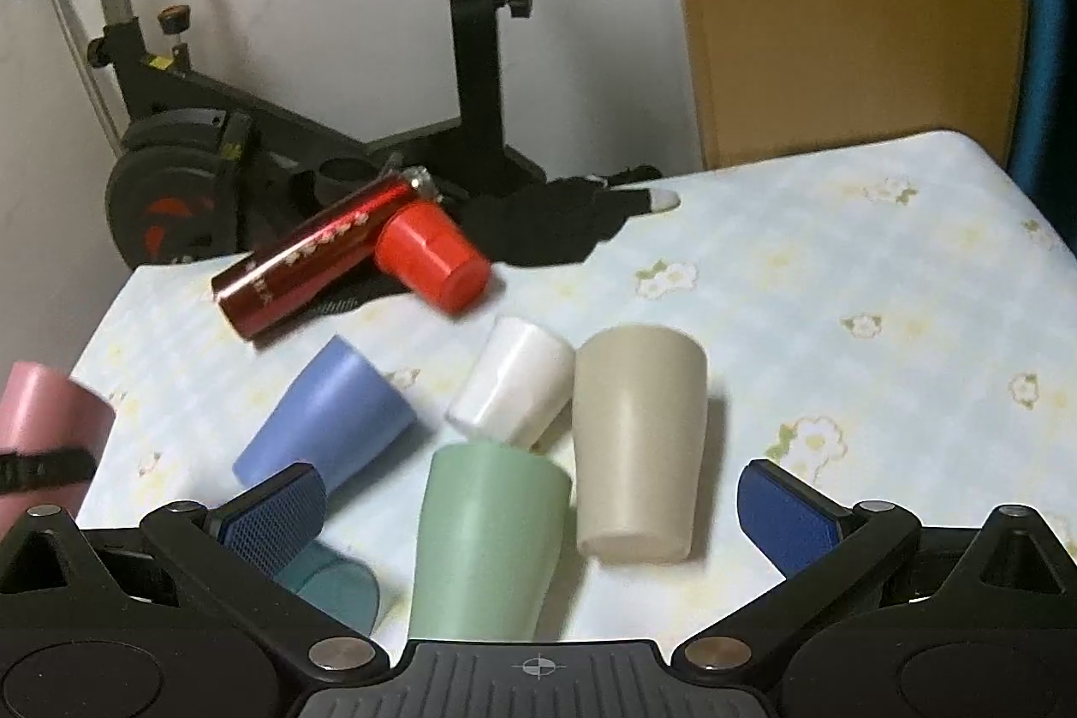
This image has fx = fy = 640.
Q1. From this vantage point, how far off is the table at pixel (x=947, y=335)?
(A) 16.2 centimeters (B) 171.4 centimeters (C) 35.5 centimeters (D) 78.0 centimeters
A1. (C)

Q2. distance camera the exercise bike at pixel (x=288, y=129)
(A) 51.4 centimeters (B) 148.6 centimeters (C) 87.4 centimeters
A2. (C)

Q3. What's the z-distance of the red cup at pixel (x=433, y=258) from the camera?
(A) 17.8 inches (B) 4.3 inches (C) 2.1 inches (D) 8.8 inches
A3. (A)

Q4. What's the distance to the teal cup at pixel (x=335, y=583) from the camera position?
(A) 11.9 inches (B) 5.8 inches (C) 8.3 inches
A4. (A)

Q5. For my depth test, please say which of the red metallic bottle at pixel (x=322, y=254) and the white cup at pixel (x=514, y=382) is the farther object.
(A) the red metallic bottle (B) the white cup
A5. (A)

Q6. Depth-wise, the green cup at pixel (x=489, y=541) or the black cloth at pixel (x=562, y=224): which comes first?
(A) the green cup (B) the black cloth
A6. (A)

